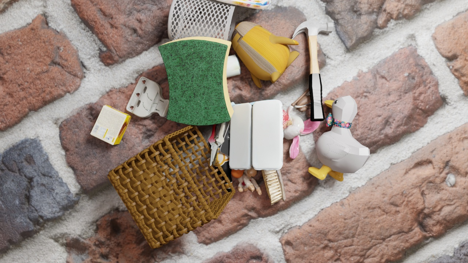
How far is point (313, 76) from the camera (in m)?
1.043
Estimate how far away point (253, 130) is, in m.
0.974
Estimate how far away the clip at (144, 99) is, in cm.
108.5
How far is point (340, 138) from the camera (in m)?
0.963
